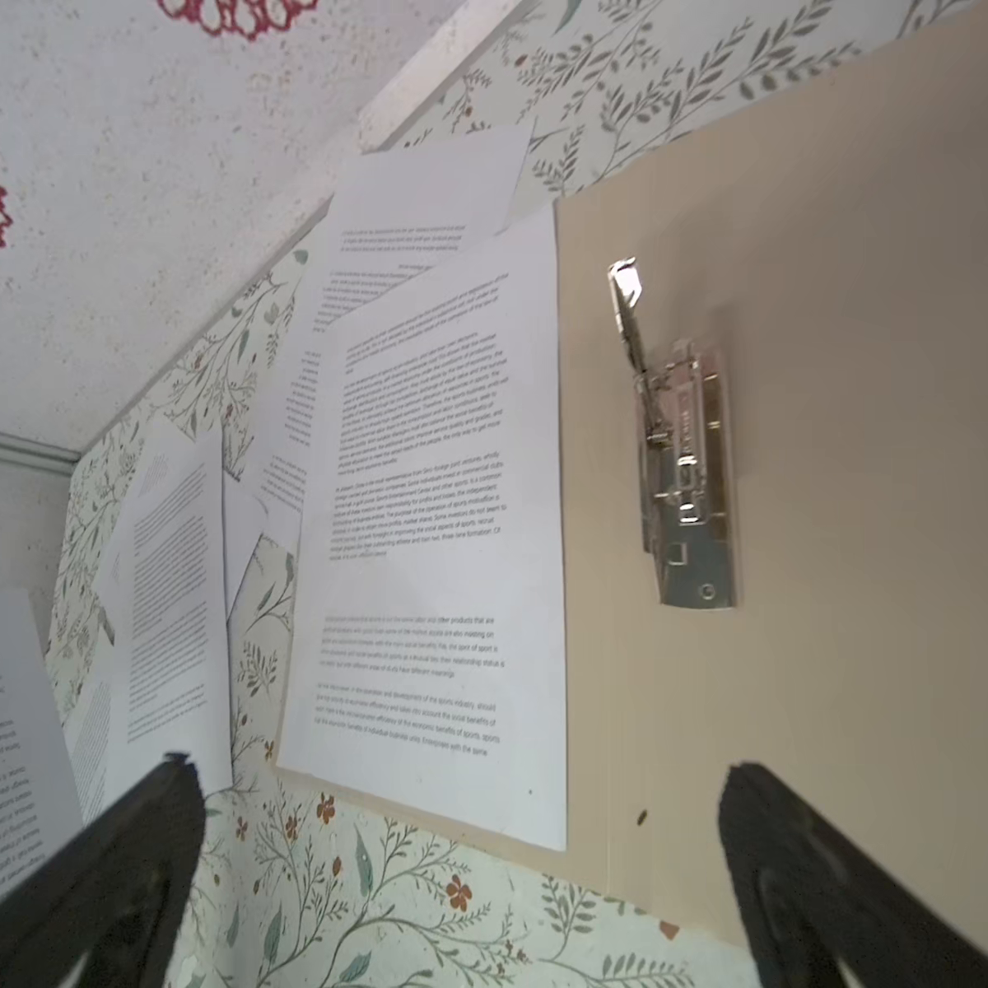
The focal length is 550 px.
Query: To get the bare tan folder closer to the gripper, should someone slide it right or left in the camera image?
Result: Left
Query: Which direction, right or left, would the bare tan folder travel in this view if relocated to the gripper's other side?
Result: Left
